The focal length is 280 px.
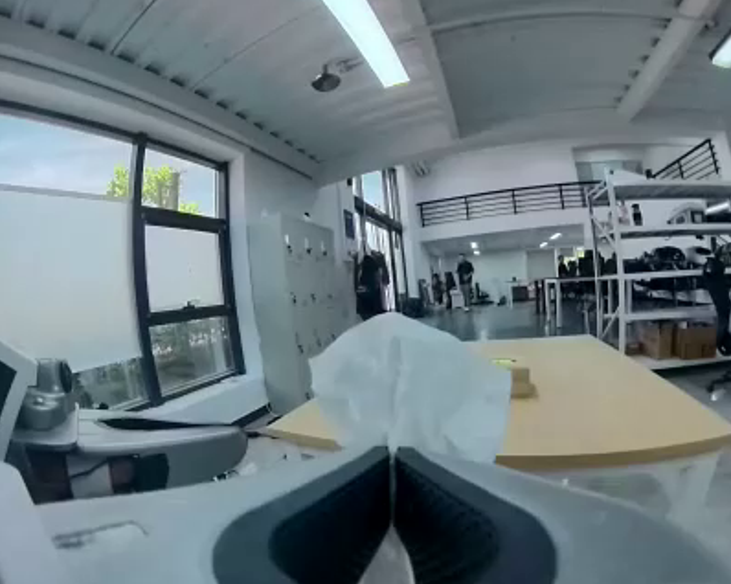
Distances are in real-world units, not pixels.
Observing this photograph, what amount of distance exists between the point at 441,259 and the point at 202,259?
4.300 metres

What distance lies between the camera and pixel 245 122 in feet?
7.913

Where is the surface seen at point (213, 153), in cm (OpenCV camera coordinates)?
(-145.4, -131.6, 239.0)

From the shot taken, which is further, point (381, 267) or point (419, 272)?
point (419, 272)

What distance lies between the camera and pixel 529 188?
4.498 m

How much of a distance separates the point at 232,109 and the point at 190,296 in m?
1.707

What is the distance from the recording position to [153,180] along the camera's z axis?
1990 mm

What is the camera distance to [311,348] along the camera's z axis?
8.440 feet

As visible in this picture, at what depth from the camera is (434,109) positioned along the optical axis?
8.169 feet

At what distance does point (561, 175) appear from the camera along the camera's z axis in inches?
167.18

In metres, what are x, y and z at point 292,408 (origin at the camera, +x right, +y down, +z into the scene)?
(-0.684, 1.063, 2.423)

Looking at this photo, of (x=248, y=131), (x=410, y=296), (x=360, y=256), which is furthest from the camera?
(x=410, y=296)

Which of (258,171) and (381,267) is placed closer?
(258,171)

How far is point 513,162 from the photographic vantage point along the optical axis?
4.600 m

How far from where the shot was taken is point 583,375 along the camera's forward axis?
0.657 metres

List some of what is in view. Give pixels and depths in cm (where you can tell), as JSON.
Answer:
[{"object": "tissue", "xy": [403, 379]}, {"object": "box", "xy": [520, 382], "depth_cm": 57.5}]

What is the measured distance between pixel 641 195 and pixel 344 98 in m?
3.033

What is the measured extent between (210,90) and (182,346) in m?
2.129
